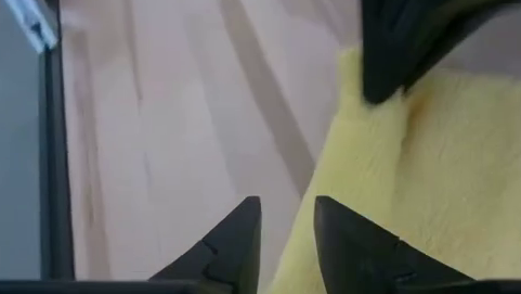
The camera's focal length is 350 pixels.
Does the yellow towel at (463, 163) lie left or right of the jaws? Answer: right
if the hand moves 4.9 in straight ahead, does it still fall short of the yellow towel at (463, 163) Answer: no
